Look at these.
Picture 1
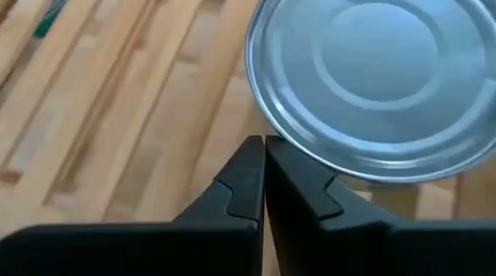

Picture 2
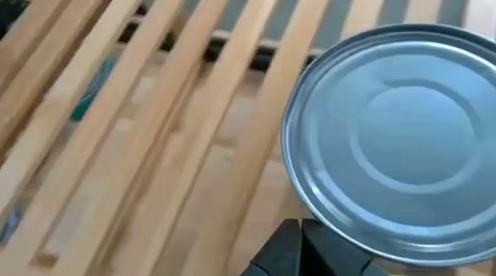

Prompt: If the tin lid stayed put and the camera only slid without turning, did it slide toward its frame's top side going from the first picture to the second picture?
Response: Yes

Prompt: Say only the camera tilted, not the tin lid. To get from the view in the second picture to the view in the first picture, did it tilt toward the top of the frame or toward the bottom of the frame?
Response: Toward the bottom of the frame

